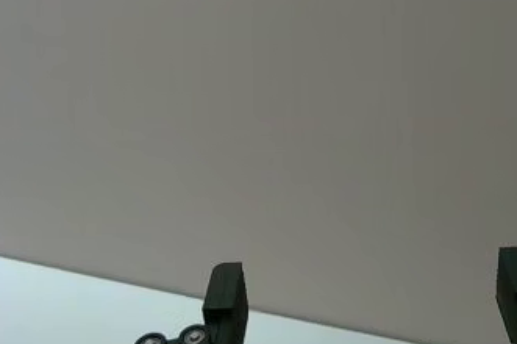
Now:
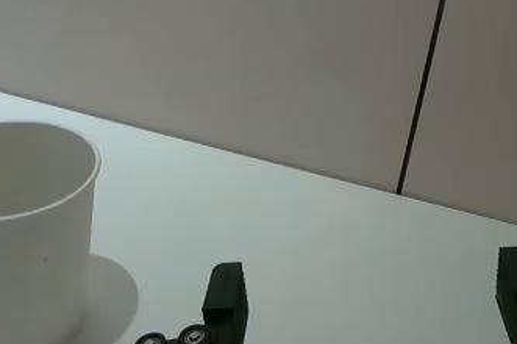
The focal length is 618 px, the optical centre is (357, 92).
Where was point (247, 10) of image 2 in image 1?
[375, 196]
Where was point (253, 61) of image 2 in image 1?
[385, 251]
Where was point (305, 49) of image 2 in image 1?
[446, 234]
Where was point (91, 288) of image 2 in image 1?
out of view
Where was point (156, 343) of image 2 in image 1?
on the gripper
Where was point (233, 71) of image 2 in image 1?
[362, 263]
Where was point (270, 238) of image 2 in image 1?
out of view
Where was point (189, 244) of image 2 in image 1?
out of view
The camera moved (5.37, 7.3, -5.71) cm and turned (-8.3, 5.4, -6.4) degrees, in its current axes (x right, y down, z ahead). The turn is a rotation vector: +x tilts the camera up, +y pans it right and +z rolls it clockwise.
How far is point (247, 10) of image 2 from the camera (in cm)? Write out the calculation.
In image 1: (375, 196)
Lens distortion: small
Corrected for the turn = (375, 196) rotated by (8.3, -5.4, 6.4) degrees = (310, 104)
Parallax in y = 104 − 10 = 94 px
Pixels from centre = 104 − 92 = 12 px
Depth = (focal length × move down − pixels from centre × move ahead) / parallax = (618 × 7.3 − 12 × (-5.71)) / 94 = (4511.4 − (-68.52)) / 94 = 4579.92 / 94 = 48.7 cm
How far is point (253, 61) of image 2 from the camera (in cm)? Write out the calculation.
In image 1: (385, 251)
Lens distortion: small
Corrected for the turn = (385, 251) rotated by (8.3, -5.4, 6.4) degrees = (314, 157)
Parallax in y = 157 − 61 = 96 px
Pixels from centre = 157 − 92 = 65 px
Depth = (focal length × move down − pixels from centre × move ahead) / parallax = (618 × 7.3 − 65 × (-5.71)) / 96 = (4511.4 − (-371.15)) / 96 = 4882.55 / 96 = 50.9 cm
